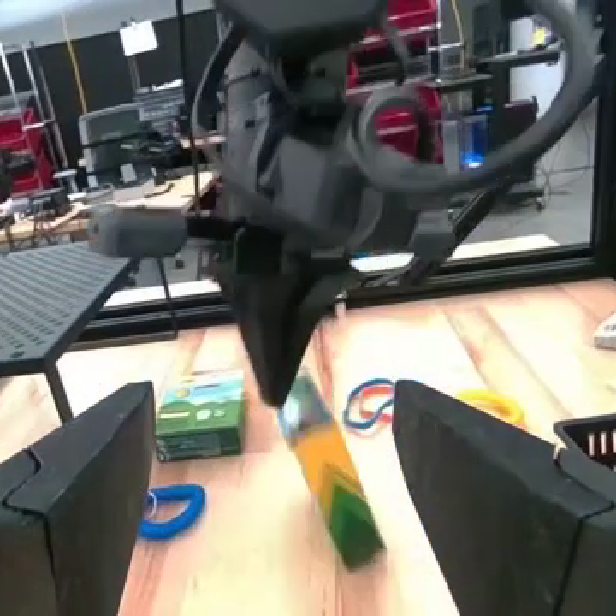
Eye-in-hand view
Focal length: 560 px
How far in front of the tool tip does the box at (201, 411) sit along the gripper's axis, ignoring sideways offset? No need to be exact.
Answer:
Around 0.31 m.
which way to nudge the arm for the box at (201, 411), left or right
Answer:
Left.
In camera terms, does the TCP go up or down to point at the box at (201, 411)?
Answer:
Down.
